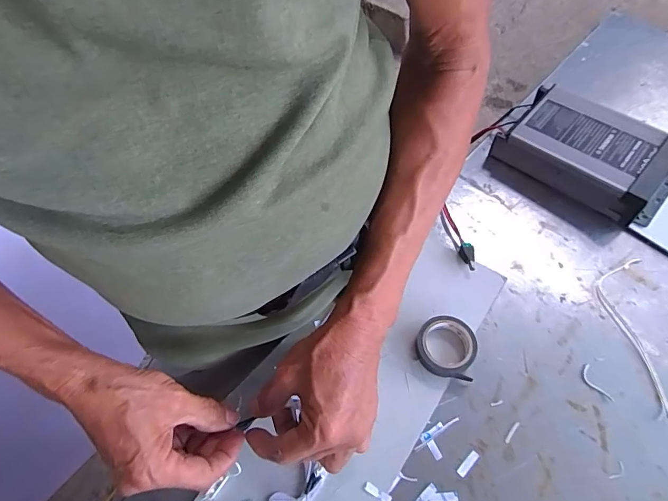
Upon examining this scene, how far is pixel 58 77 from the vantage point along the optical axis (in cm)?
17.5

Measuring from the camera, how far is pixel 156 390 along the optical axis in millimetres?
309

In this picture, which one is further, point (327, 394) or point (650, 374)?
point (650, 374)

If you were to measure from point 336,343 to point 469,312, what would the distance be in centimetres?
19.8

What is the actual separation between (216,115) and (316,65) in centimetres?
6.9

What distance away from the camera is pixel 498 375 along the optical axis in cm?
42.0

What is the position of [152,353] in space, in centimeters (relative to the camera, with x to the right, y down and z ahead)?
(-19.2, 10.8, 43.8)

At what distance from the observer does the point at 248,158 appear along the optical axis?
239mm

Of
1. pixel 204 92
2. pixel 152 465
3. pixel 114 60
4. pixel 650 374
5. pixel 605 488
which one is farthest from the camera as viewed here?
pixel 650 374

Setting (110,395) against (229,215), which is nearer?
(229,215)

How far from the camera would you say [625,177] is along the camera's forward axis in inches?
17.87

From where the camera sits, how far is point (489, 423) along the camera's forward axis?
1.315ft

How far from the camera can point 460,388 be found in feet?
1.36

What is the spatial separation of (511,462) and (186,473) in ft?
0.93

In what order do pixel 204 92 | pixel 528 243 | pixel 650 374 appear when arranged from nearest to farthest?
pixel 204 92 < pixel 650 374 < pixel 528 243

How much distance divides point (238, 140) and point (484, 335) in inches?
13.02

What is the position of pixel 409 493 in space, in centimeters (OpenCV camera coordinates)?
(6.7, 21.7, 37.6)

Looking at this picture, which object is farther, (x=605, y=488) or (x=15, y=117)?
(x=605, y=488)

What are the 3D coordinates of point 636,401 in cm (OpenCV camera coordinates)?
(28.6, 14.3, 40.0)

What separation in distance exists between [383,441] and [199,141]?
316 millimetres

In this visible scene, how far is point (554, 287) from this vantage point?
1.497ft

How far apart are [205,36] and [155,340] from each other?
335 mm

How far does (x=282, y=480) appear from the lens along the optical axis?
38.4 centimetres
